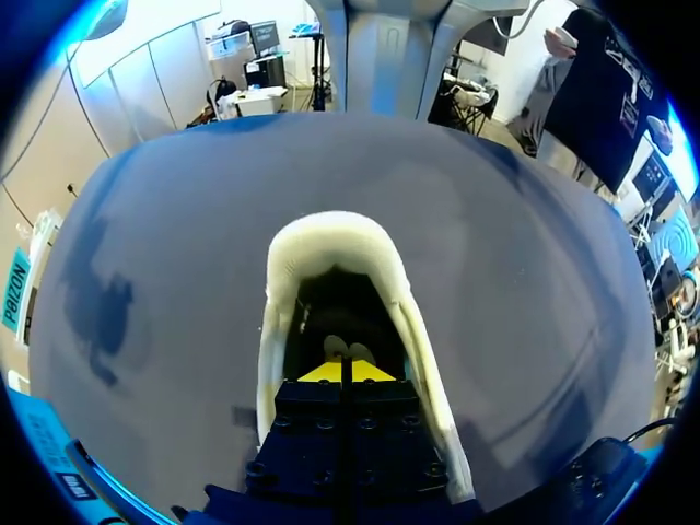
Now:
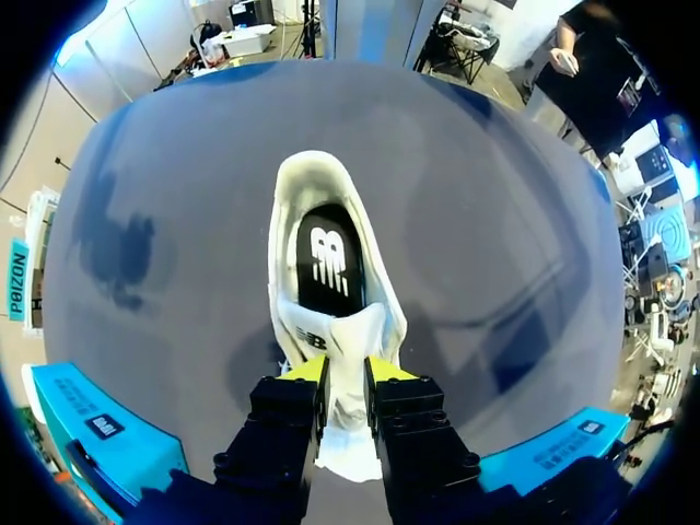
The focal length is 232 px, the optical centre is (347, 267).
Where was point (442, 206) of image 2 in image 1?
[487, 284]
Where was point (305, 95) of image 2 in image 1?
[317, 149]
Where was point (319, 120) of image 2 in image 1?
[334, 179]
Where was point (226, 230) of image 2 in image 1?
[213, 313]
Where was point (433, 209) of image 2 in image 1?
[477, 290]
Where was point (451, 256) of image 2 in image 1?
[500, 347]
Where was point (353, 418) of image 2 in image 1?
out of view
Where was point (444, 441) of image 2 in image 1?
on the gripper
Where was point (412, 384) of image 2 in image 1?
on the gripper
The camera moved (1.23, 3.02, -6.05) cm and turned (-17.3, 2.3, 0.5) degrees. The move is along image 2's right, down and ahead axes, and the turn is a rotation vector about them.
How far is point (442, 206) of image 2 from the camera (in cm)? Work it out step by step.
Match in image 1: (487, 284)
Lens distortion: too large to triangulate
Estimated depth ~ 25.6 cm
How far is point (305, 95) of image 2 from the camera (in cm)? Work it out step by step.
Match in image 1: (317, 149)
Lens distortion: too large to triangulate
Estimated depth ~ 27.6 cm
